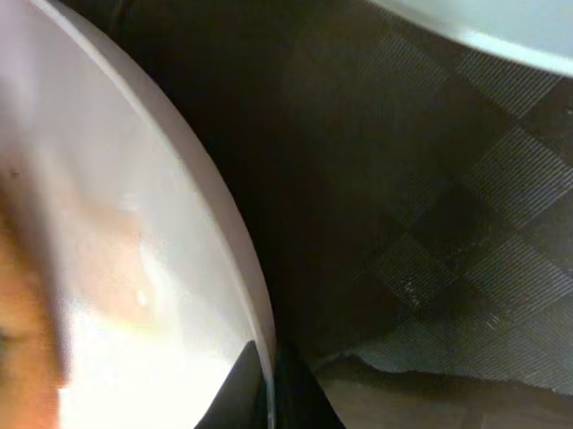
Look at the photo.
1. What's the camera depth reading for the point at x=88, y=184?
11.9 centimeters
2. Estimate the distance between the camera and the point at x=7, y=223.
12.8 centimeters
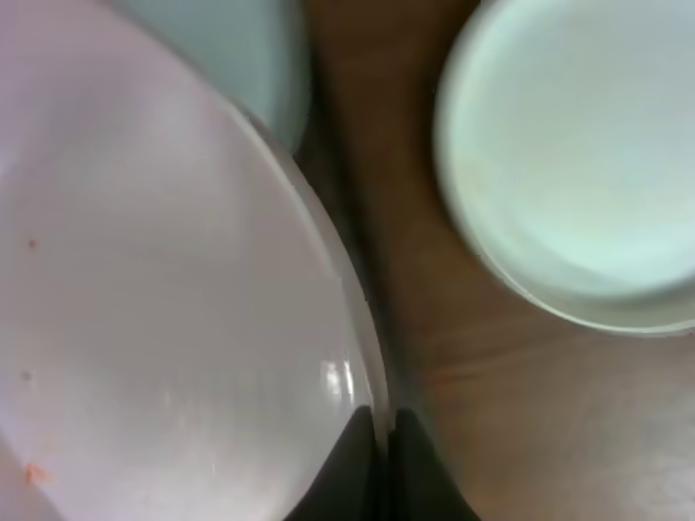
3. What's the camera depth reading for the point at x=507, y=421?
24.1 centimeters
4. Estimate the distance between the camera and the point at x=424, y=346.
24.8 centimeters
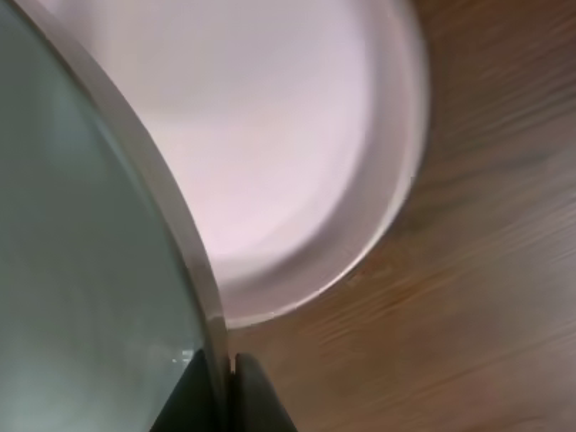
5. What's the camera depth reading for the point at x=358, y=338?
23.1 centimeters
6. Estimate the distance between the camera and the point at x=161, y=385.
11.0 centimeters
